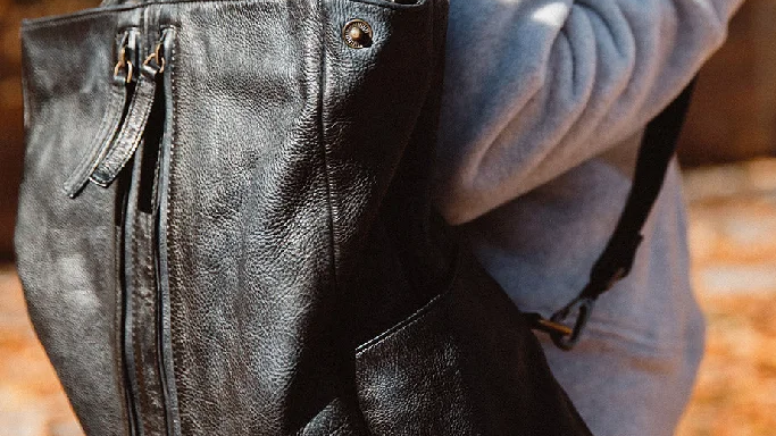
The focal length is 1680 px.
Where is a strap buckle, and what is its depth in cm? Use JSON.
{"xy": [565, 323], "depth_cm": 109.5}
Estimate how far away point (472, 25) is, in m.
0.997
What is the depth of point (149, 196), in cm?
96.0
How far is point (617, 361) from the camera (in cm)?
112.0
